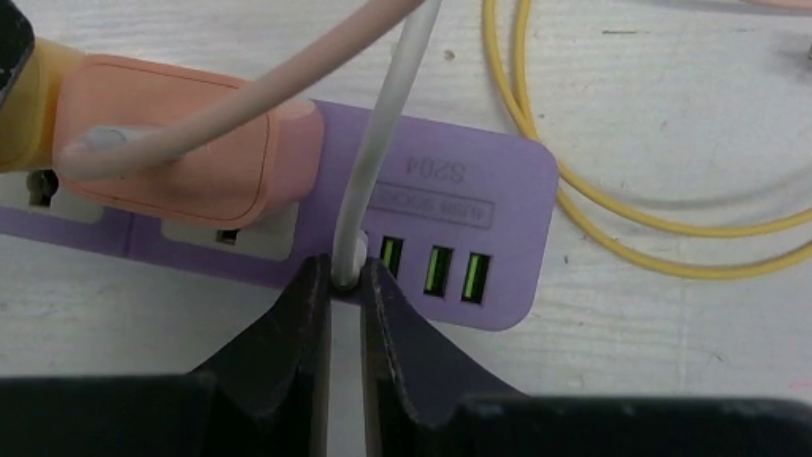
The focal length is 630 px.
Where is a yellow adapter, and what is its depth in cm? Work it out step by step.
Pixel: (19, 138)
Edge pixels: (9, 169), (52, 43)
Size in pixels = sqrt((52 - 9)^2 + (169 - 43)^2) = 133 px
Actual size: about 2.5 cm
Distance from the camera = focal length * actual size / size in pixels = 630 * 2.5 / 133 = 11.8 cm
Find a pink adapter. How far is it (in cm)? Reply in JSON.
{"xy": [260, 167], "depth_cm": 11.3}
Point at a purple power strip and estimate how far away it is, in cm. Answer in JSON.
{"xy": [468, 191], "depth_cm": 15.3}
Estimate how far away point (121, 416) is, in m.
0.033
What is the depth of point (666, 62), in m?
0.175
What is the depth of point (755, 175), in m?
0.176
